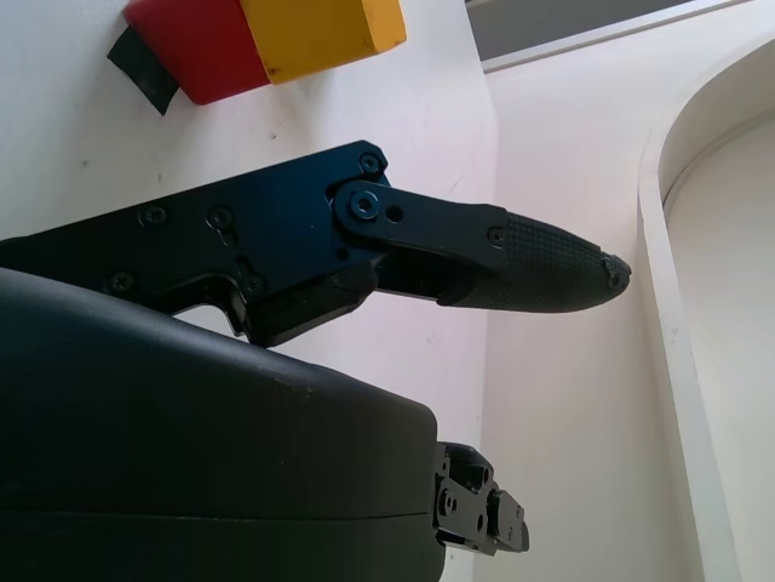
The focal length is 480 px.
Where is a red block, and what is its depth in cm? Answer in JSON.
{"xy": [200, 39], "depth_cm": 19.8}
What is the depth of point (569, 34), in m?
1.121
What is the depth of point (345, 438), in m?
0.074
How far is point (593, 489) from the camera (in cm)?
61.5
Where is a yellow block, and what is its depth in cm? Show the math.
Position in the image: (303, 36)
Endpoints: (254, 41), (403, 41)
Size in the image = 403 - 254 = 149 px
Physical size: about 6.3 cm
Depth = focal length * physical size / size in the image = 480 * 6.3 / 149 = 20.3 cm
